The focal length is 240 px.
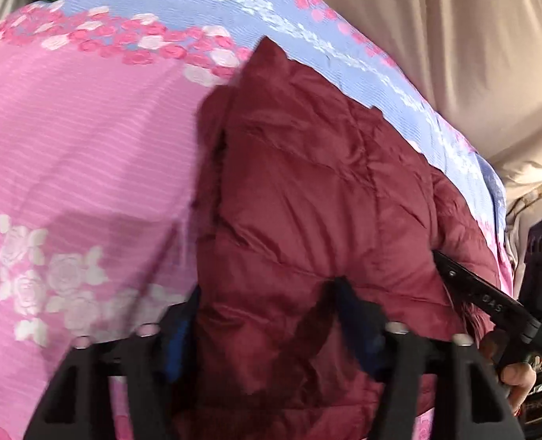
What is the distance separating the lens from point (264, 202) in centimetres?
11.7

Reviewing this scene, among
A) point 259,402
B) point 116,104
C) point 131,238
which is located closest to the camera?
point 259,402

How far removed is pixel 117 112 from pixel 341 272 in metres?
0.189

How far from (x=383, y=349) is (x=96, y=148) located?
18.5 cm

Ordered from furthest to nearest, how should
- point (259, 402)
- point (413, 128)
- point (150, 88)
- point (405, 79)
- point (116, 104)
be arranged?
point (405, 79) > point (413, 128) > point (150, 88) > point (116, 104) > point (259, 402)

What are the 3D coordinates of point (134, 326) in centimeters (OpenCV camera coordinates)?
(-6.6, 5.1, 9.6)

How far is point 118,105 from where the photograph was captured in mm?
145

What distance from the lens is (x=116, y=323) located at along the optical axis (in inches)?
3.62

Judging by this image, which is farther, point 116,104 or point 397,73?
point 397,73

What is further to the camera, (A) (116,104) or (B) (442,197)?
(B) (442,197)

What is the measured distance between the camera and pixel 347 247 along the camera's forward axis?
0.131 meters

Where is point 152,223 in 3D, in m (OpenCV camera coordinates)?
(-0.066, 0.002, 0.124)

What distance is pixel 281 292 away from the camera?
10.9 cm

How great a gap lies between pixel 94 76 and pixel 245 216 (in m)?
0.195

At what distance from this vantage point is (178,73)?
18.9 centimetres

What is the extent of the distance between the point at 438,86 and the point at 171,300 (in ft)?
2.386

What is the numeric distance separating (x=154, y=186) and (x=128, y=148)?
0.036 metres

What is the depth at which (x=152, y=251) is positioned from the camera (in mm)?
118

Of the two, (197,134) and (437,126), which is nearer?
(197,134)

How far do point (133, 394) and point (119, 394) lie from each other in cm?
6.2

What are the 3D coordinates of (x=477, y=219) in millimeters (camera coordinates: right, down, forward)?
(580, -2, 497)

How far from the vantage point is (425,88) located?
486mm

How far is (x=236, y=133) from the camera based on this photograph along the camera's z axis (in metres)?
0.132
